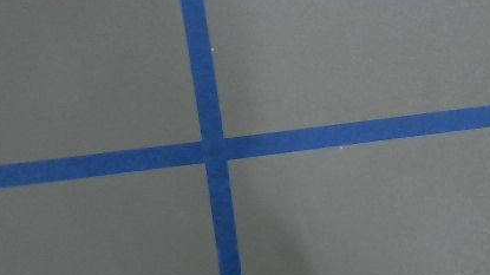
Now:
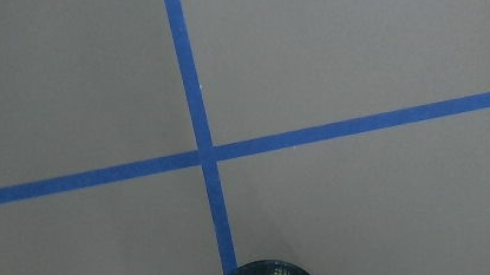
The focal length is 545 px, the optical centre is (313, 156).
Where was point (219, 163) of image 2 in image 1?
[229, 162]
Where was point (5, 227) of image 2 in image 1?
out of view
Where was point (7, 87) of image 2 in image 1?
out of view
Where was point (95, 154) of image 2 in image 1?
[54, 136]
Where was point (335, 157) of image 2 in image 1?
[391, 165]
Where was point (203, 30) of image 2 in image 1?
out of view
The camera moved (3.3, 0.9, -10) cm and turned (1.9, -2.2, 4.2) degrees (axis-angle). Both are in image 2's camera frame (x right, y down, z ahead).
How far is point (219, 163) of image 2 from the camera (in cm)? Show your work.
Match in image 1: (229, 162)
Lens distortion: small
Corrected for the turn = (229, 162) rotated by (-1.9, 2.2, -4.2) degrees = (252, 185)
Shift in x = 252 - 219 = 33 px
Pixels from centre = 252 - 313 = -61 px
Depth = (focal length · move right - pixels from centre · move ahead) / shift = (545 · 3.3 - (-61) · (-10)) / 33 = (1798.5 - 610) / 33 = 1188.5 / 33 = 36.0 cm
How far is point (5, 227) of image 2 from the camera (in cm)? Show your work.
Match in image 1: out of view, so can't triangulate
Depth by eye ≈ 35.3 cm
